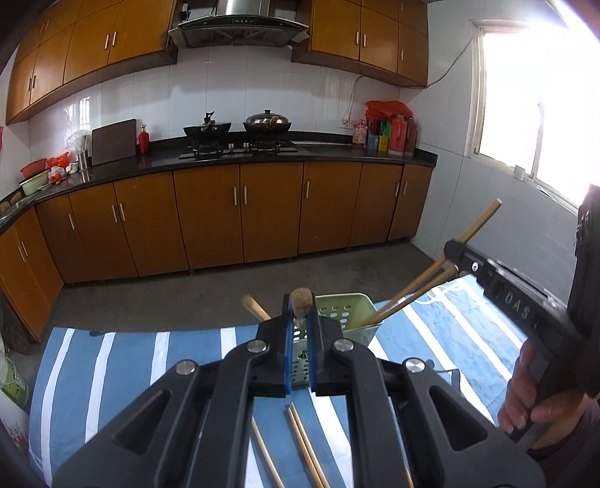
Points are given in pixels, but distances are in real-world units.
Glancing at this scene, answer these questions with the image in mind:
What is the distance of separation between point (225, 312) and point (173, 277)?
1.668 ft

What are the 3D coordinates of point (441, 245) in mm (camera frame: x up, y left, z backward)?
(-3, -1216, -1705)

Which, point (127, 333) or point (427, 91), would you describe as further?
point (427, 91)

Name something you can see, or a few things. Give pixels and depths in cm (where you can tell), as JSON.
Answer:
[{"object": "grey floor", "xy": [187, 296], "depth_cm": 128.3}, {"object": "blue-and-white striped tablecloth", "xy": [124, 356], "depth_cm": 29.9}, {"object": "wooden chopstick", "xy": [300, 298]}, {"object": "pale green perforated holder", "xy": [343, 313], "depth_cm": 31.0}]

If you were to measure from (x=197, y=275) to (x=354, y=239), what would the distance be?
1.193 meters

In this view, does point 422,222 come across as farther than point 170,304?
Yes

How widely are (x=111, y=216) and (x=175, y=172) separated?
50.1cm

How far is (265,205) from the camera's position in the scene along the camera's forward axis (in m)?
1.373

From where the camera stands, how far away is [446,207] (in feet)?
5.232

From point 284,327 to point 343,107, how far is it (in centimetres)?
207.9

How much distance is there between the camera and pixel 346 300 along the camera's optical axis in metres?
0.303

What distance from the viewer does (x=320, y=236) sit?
1.636 m

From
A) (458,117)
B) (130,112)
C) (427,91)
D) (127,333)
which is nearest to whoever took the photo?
(127,333)

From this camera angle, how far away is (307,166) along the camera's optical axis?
133.2 centimetres

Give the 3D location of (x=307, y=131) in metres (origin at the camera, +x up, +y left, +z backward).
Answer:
(0.940, -0.069, -1.750)

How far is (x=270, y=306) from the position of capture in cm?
129.5

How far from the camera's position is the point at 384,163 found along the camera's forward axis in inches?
58.42

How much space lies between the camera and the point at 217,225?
1.328 meters
